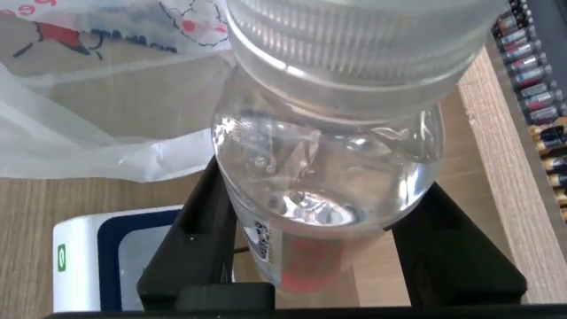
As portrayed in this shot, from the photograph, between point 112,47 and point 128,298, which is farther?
point 112,47

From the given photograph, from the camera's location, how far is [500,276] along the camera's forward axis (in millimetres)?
66

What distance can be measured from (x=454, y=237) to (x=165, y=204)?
0.816ft

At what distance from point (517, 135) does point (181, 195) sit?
11.08 inches

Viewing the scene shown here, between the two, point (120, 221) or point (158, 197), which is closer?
point (120, 221)

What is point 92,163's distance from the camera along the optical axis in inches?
7.35

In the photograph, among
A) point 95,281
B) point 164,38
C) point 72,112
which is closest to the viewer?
point 95,281

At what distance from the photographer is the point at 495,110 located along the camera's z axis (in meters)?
0.21

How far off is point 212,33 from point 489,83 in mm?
290

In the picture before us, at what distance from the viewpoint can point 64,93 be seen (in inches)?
9.49

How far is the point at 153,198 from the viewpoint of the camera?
0.865 feet

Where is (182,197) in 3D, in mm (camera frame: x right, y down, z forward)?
(-98, 37, 280)

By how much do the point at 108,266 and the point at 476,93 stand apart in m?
0.29

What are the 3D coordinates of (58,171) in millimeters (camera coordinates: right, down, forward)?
(-131, 7, 166)

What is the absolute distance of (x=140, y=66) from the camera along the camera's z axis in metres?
0.29

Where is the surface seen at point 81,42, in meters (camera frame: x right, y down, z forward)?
(-0.183, -0.107, 0.260)

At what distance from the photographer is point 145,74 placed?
0.30 meters

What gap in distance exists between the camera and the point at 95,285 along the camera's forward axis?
172 mm

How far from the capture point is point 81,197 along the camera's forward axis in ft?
0.75

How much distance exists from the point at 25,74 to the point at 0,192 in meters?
0.09

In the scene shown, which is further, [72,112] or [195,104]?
[195,104]

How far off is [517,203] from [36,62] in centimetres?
38.2

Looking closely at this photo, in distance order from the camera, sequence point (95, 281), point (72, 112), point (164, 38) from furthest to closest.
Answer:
point (164, 38) > point (72, 112) > point (95, 281)
